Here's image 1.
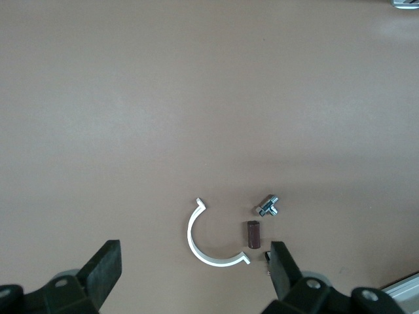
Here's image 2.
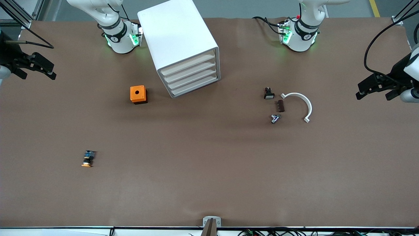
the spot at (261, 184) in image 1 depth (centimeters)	61.5
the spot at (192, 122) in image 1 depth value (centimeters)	59.5
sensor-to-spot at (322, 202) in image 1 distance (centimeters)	62.5
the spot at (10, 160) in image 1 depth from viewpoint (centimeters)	58.5
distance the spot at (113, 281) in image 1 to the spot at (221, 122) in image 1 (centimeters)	49.1
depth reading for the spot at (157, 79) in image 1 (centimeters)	58.2
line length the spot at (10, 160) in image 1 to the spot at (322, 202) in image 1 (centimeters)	75.0
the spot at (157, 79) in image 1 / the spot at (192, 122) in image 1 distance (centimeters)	12.9
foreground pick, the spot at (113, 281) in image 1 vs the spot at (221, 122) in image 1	spot at (113, 281) in image 1
